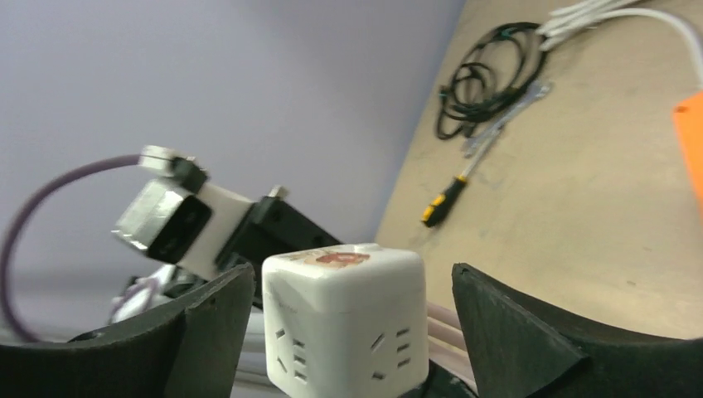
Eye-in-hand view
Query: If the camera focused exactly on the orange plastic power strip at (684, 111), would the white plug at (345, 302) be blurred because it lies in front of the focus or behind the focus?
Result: in front of the focus
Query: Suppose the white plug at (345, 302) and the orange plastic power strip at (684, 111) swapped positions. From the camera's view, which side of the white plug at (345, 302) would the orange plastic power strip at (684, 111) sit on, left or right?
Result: left
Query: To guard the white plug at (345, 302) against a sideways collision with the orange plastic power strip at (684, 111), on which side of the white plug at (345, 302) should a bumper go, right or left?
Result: right
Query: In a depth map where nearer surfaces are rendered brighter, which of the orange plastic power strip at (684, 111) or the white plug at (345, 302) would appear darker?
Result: the orange plastic power strip
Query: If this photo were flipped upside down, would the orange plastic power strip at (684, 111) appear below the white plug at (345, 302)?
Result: yes
